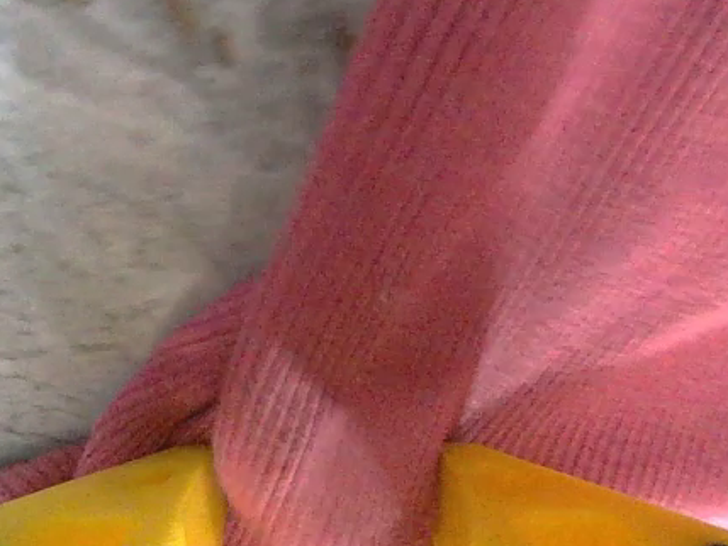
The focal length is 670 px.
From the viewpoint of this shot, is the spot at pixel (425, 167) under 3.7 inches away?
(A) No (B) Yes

B

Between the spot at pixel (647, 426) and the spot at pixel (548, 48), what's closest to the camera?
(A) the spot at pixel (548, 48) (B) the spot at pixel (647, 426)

A

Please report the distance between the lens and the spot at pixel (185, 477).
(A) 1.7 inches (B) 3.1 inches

B

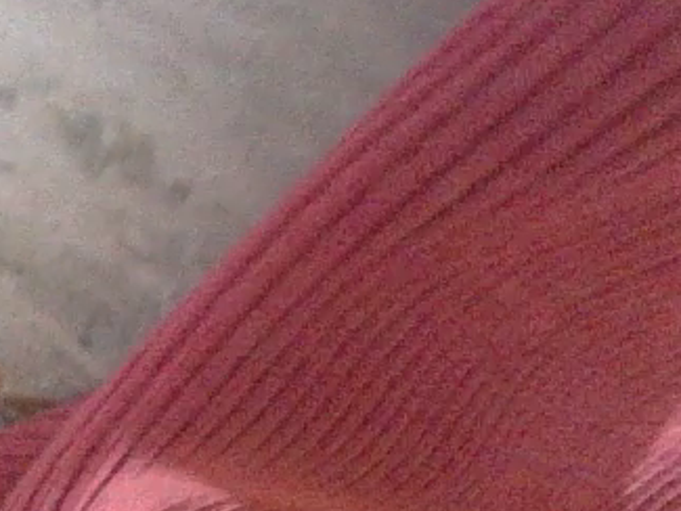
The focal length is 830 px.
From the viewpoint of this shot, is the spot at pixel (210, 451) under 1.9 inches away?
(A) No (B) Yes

A

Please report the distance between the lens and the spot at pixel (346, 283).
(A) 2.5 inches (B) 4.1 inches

A

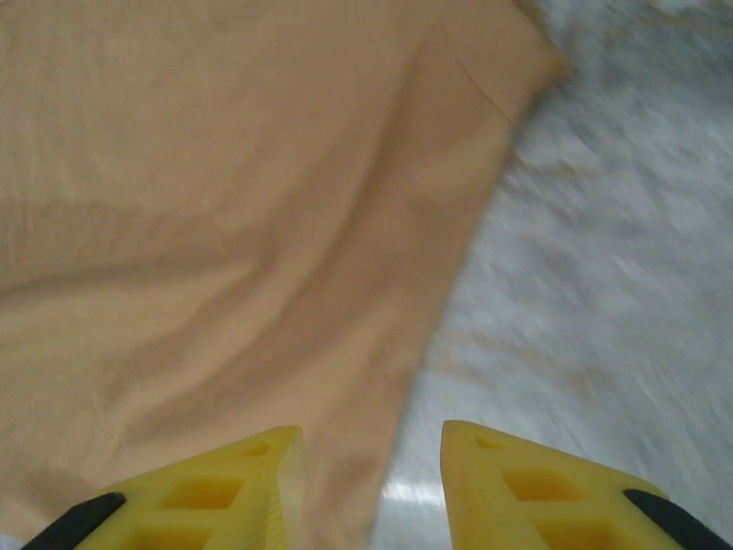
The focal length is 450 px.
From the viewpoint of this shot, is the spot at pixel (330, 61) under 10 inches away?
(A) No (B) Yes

B

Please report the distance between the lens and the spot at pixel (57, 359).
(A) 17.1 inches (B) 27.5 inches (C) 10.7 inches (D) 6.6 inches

C

